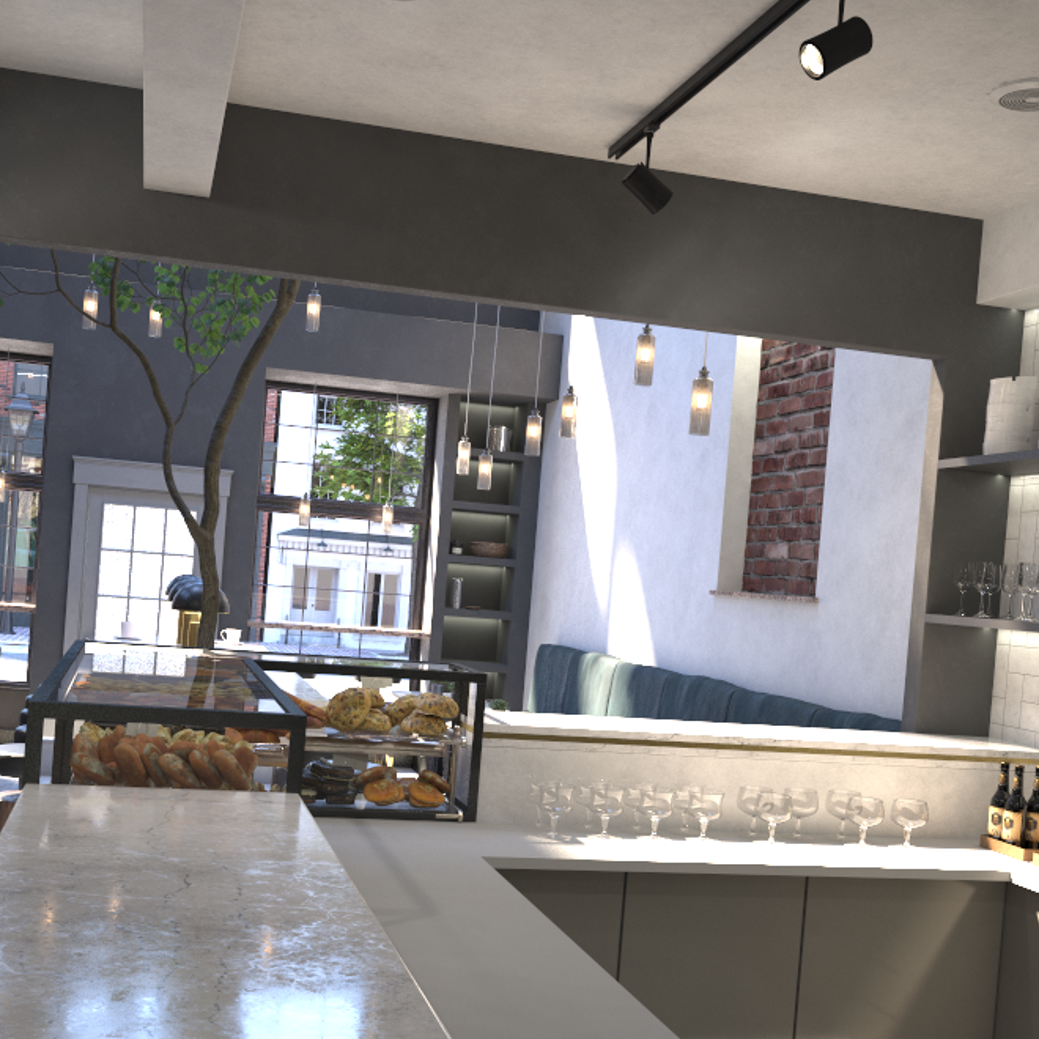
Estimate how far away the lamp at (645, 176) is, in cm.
417.3
